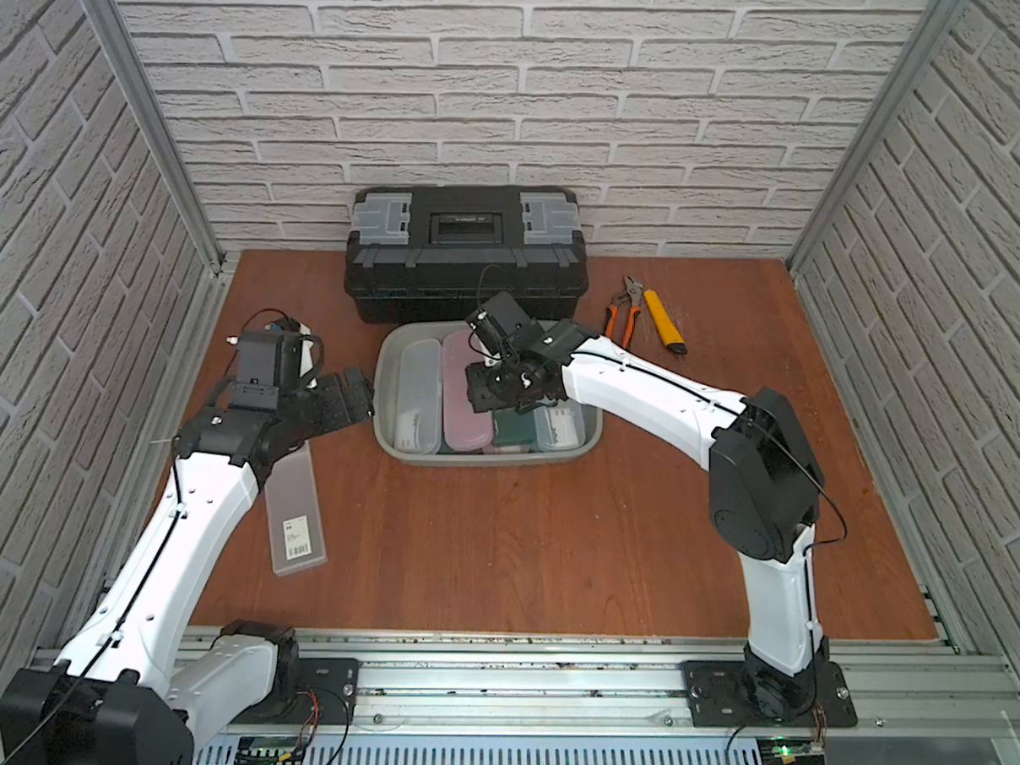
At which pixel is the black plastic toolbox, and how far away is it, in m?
(478, 251), 0.998 m
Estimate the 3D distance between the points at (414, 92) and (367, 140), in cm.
12.9
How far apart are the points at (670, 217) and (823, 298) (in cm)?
33.4
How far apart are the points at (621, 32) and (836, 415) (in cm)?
71.1
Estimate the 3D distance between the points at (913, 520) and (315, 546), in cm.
90.8
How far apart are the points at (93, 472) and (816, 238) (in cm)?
131.5
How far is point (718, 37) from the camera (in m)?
0.922
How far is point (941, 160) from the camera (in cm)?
89.6
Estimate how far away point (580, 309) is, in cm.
113.3
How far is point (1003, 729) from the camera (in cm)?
74.1
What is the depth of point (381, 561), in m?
0.862
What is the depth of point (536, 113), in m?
1.026
